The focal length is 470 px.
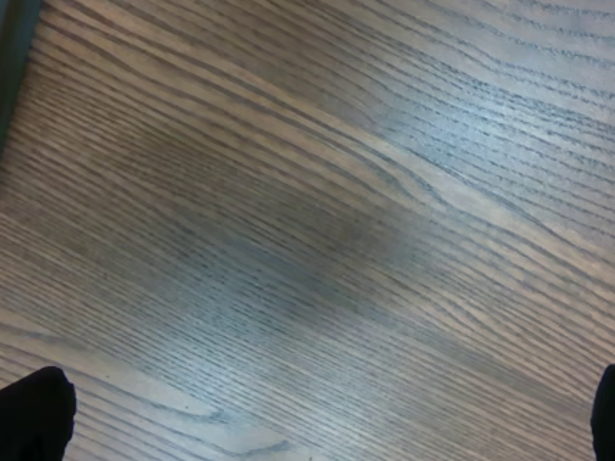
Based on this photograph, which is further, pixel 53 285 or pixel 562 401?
pixel 53 285

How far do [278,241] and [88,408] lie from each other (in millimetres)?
140

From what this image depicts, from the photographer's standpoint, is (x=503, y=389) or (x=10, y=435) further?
(x=503, y=389)

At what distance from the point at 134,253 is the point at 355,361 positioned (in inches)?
4.79

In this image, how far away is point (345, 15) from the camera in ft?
0.65

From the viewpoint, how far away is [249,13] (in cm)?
20.1

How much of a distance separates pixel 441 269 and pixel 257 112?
0.369 feet

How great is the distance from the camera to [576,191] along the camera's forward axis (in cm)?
20.9

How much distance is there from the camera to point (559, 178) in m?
0.21

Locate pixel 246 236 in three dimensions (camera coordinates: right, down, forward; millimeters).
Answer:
(-29, 3, 223)

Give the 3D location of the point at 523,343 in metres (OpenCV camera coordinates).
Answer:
(0.107, 0.056, 0.227)

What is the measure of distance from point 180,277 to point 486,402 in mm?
167

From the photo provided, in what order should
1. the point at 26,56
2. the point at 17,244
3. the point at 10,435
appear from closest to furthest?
1. the point at 10,435
2. the point at 26,56
3. the point at 17,244

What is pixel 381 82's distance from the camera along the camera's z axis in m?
0.20

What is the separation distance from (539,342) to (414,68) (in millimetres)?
145

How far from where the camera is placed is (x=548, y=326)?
8.83 inches

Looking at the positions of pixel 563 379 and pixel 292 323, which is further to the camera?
pixel 292 323

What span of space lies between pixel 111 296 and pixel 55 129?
84mm

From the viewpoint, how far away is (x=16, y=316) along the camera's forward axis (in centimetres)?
24.1

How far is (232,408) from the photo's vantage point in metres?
0.24

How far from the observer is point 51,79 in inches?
8.38

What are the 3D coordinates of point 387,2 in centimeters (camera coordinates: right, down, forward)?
(3.4, -9.7, 19.7)

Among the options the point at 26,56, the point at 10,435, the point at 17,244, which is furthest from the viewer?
the point at 17,244
